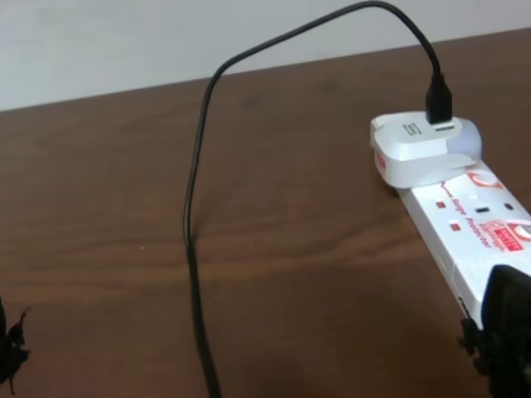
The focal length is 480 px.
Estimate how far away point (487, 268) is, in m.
0.265
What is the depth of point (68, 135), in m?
0.548
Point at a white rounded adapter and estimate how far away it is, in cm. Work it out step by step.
Pixel: (426, 152)
Edge pixels: (375, 154), (479, 139)
Size in the image = √((479 - 375)² + (154 - 139)²) = 105 px
Real size ≈ 7.1 cm
Distance = focal length × real size / size in the image = 480 × 7.1 / 105 = 32.5 cm
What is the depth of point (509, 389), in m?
0.085
